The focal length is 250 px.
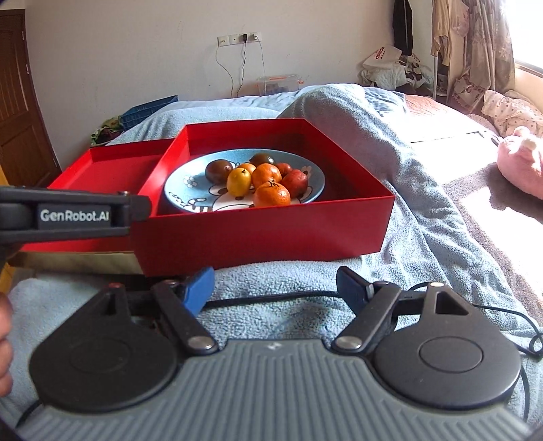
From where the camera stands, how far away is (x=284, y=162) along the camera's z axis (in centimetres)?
38.6

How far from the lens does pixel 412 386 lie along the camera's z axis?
0.04 meters

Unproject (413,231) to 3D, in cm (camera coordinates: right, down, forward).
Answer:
(20.9, 3.3, 34.1)

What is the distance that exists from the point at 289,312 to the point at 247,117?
59.3 cm

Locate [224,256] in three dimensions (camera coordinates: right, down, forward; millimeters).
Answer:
(-43, 40, 207)

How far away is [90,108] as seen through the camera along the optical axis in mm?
1741

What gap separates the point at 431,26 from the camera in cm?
136.2

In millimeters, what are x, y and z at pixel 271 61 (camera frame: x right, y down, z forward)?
(-36, -1245, 1868)

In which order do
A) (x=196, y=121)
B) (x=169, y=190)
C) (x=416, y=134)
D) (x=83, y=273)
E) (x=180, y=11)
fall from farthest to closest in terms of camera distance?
(x=180, y=11) > (x=416, y=134) > (x=196, y=121) > (x=169, y=190) > (x=83, y=273)

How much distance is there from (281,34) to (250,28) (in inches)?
10.43

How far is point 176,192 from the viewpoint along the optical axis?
0.30m

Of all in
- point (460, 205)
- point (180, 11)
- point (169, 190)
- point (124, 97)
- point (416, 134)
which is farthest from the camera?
point (124, 97)

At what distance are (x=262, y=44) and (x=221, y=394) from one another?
223.1cm

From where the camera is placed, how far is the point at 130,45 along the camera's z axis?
1.53 m

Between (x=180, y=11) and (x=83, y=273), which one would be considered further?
(x=180, y=11)

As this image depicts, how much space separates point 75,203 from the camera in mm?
80

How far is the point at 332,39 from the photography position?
1807mm

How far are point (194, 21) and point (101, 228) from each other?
219.5 centimetres

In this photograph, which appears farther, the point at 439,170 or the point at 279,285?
the point at 439,170

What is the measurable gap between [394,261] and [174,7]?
7.485 ft

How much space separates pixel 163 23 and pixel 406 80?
84.83 inches

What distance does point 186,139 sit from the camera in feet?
1.47

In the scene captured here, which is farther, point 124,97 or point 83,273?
point 124,97
